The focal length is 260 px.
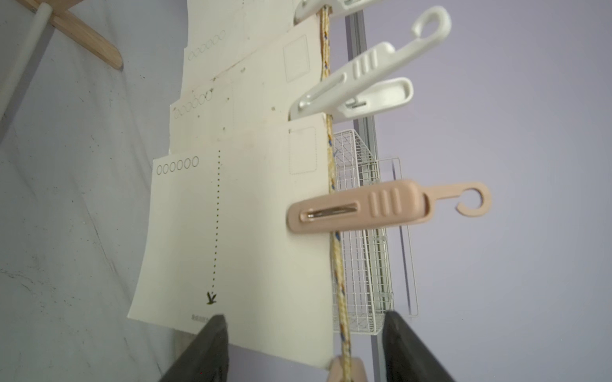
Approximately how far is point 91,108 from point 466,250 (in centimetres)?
65.5

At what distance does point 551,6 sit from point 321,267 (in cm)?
66.9

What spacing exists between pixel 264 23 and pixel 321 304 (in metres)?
0.159

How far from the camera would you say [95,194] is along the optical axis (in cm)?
41.3

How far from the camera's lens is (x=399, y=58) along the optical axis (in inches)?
3.96

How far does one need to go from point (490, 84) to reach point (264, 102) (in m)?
0.519

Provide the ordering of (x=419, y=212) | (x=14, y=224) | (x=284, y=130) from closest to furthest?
(x=419, y=212) → (x=284, y=130) → (x=14, y=224)

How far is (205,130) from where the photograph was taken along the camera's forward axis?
0.557ft

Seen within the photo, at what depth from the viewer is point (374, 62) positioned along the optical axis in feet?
0.347

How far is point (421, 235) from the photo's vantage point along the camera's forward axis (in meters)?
0.485

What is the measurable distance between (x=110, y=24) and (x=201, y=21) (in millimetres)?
402

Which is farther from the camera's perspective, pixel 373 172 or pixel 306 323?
pixel 373 172

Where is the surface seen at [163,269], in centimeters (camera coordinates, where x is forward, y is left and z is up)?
(16.8, 9.0, -4.6)

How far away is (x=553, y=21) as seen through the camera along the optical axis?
468 millimetres

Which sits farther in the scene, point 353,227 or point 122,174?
point 122,174

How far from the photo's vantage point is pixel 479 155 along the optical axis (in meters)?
0.472

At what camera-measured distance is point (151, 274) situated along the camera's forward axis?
176mm

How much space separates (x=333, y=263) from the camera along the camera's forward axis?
0.344 ft

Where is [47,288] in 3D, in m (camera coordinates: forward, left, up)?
(0.352, 0.342, -0.120)

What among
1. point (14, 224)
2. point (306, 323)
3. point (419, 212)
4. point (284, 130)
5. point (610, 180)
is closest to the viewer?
point (419, 212)

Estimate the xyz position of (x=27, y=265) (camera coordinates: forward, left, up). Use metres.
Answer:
(0.336, 0.353, -0.088)

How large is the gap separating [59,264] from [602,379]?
0.741m

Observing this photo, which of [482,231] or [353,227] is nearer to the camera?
[353,227]
